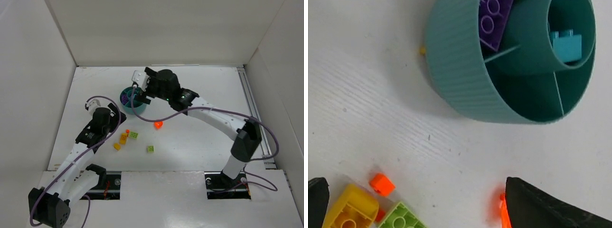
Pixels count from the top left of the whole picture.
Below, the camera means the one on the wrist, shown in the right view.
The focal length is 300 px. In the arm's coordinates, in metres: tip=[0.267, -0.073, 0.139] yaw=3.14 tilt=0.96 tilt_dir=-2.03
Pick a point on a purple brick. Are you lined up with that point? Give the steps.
Purple brick: at (497, 3)
Where the gripper would land if it went straight down: (340, 162)
Offset right in the picture ≈ 0.100 m
Offset up in the picture ≈ 0.125 m
Picture right, in the arm's axes = (cos(yaw), sin(yaw)) = (cos(3.14), sin(3.14)) = (-1.000, 0.002)
Picture up, in the arm's axes = (-sin(yaw), cos(yaw)) = (-0.002, -1.000)
Move = offset right × picture right + offset up × picture up = 0.100 × (-1.000, 0.002) + 0.125 × (-0.002, -1.000) = (-0.100, -0.125) m
Goal = tip + move = (0.267, -0.073) + (-0.100, -0.125) = (0.167, -0.198) m
Distance to move = √((-0.100)² + (-0.125)²) = 0.160 m
Lined up (within 0.02 m)? 0.160 ≥ 0.02, so no
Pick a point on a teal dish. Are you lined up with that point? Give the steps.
Teal dish: at (462, 64)
Where the gripper would land if it went straight down: (340, 162)
Offset right in the picture ≈ 0.073 m
Offset up in the picture ≈ 0.077 m
Picture right, in the arm's axes = (cos(yaw), sin(yaw)) = (cos(3.14), sin(3.14)) = (-1.000, 0.002)
Picture up, in the arm's axes = (-sin(yaw), cos(yaw)) = (-0.002, -1.000)
Move = offset right × picture right + offset up × picture up = 0.073 × (-1.000, 0.002) + 0.077 × (-0.002, -1.000) = (-0.073, -0.077) m
Goal = tip + move = (0.267, -0.073) + (-0.073, -0.077) = (0.194, -0.150) m
Distance to move = √((-0.073)² + (-0.077)²) = 0.106 m
Lined up (within 0.02 m)? 0.106 ≥ 0.02, so no
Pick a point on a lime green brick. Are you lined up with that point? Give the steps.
Lime green brick: at (402, 227)
Where the gripper would land if it went straight down: (340, 162)
Offset right in the picture ≈ 0.051 m
Offset up in the picture ≈ -0.062 m
Picture right, in the arm's axes = (cos(yaw), sin(yaw)) = (cos(3.14), sin(3.14)) = (-1.000, 0.002)
Picture up, in the arm's axes = (-sin(yaw), cos(yaw)) = (-0.002, -1.000)
Move = offset right × picture right + offset up × picture up = 0.051 × (-1.000, 0.002) + (-0.062) × (-0.002, -1.000) = (-0.051, 0.062) m
Goal = tip + move = (0.267, -0.073) + (-0.051, 0.062) = (0.216, -0.011) m
Distance to move = √((-0.051)² + 0.062²) = 0.080 m
Lined up (within 0.02 m)? 0.080 ≥ 0.02, so no
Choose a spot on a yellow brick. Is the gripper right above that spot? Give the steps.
Yellow brick: at (348, 224)
Where the gripper would land if it went straight down: (340, 162)
Offset right in the picture ≈ 0.002 m
Offset up in the picture ≈ -0.052 m
Picture right, in the arm's axes = (cos(yaw), sin(yaw)) = (cos(3.14), sin(3.14)) = (-1.000, 0.002)
Picture up, in the arm's axes = (-sin(yaw), cos(yaw)) = (-0.002, -1.000)
Move = offset right × picture right + offset up × picture up = 0.002 × (-1.000, 0.002) + (-0.052) × (-0.002, -1.000) = (-0.002, 0.052) m
Goal = tip + move = (0.267, -0.073) + (-0.002, 0.052) = (0.265, -0.021) m
Distance to move = √((-0.002)² + 0.052²) = 0.052 m
Lined up (within 0.02 m)? 0.052 ≥ 0.02, so no
